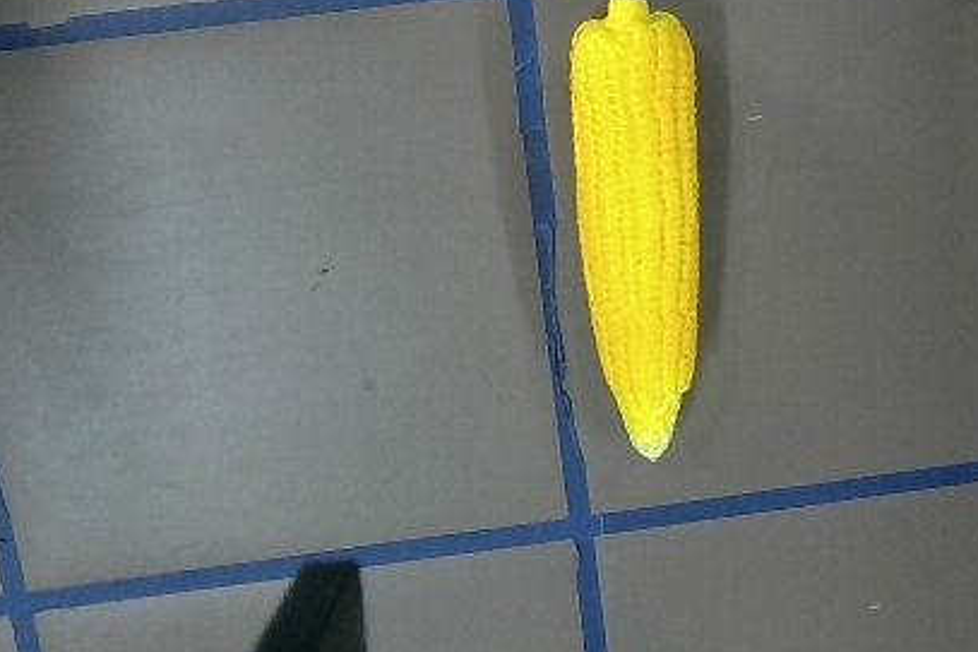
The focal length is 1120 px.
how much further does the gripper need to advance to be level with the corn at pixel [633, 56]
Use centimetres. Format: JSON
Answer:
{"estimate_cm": 25.8}
